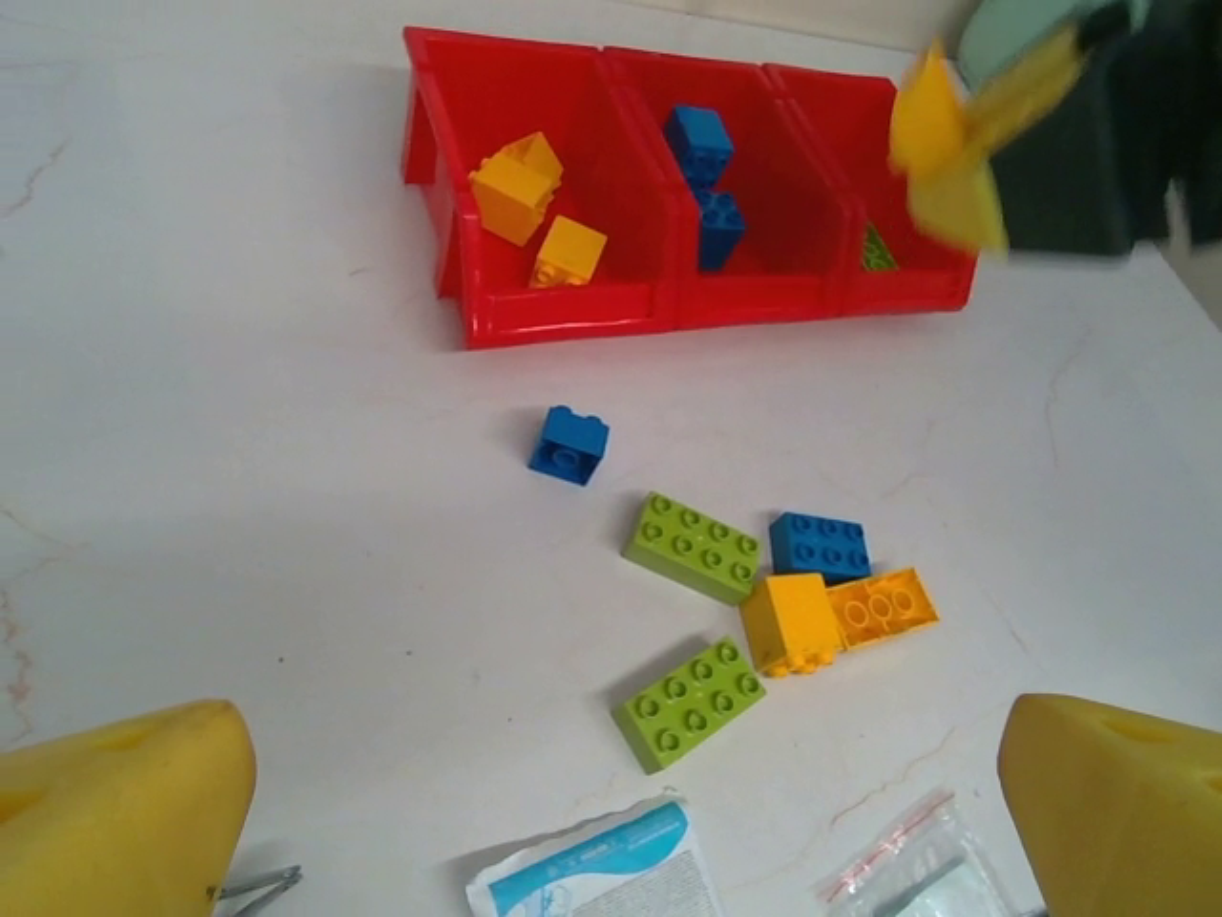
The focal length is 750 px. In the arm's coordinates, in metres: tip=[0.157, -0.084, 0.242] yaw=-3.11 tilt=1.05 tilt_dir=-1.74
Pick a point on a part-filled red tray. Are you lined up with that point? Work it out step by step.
Part-filled red tray: at (575, 316)
Where the gripper would land if lowered straight down: (420, 867)
Error right in the image ≈ 0.043 m
Error up in the image ≈ 0.255 m
Image right, in the arm's axes = (cos(yaw), sin(yaw)) = (cos(-3.11), sin(-3.11)) = (-1.000, -0.032)
Image up, in the arm's axes = (-sin(yaw), cos(yaw)) = (0.032, -1.000)
Move = error right * image right + error up * image up = 0.043 * (-1.000, -0.032) + 0.255 * (0.032, -1.000) = (-0.035, -0.256) m
New position = tip + move = (0.157, -0.084) + (-0.035, -0.256) = (0.122, -0.340) m
Length of the move = sqrt((-0.035)^2 + (-0.256)^2) = 0.258 m
Lined up (within 0.02 m)? 0.258 >= 0.02, so no
